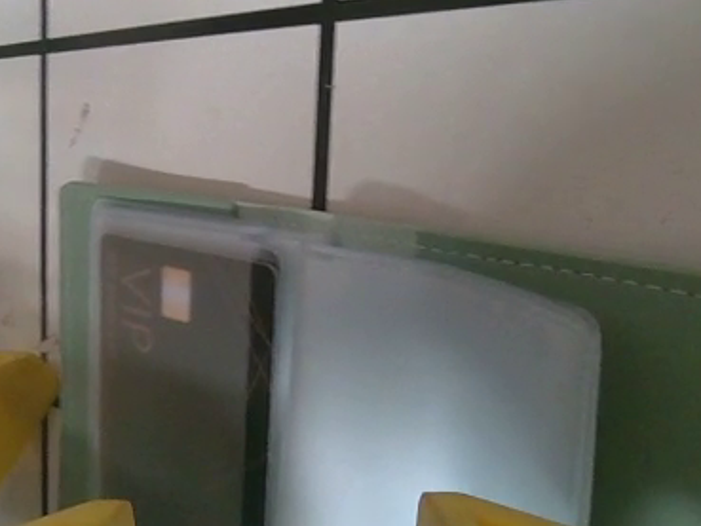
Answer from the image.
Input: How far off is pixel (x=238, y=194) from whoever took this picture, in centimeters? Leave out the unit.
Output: 16
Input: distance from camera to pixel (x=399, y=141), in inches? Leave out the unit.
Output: 5
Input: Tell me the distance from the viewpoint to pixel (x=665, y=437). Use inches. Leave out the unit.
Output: 4
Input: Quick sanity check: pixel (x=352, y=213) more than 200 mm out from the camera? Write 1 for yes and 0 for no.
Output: 0
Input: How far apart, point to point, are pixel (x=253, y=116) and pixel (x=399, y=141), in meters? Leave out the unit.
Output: 0.04
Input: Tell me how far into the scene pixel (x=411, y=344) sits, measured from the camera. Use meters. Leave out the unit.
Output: 0.13
